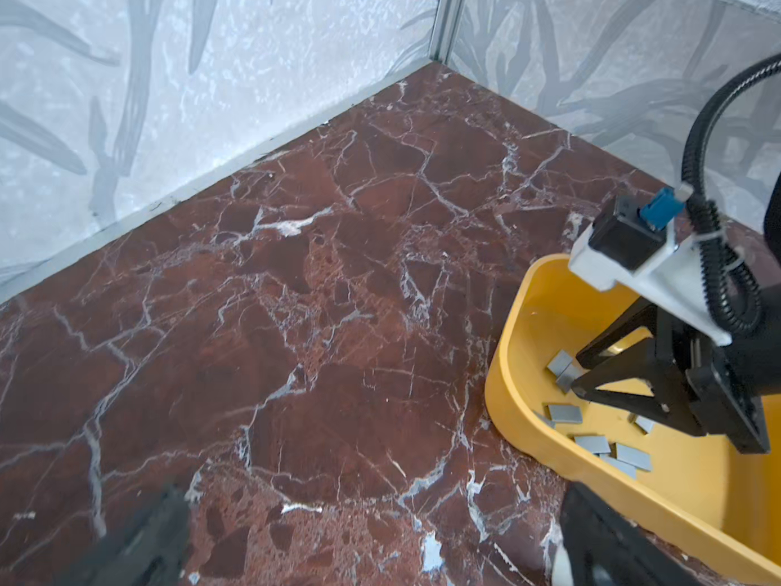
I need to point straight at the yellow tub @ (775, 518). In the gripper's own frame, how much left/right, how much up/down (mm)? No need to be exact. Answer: 303 mm to the right, then 183 mm down
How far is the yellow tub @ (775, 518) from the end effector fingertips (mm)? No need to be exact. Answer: roughly 372 mm
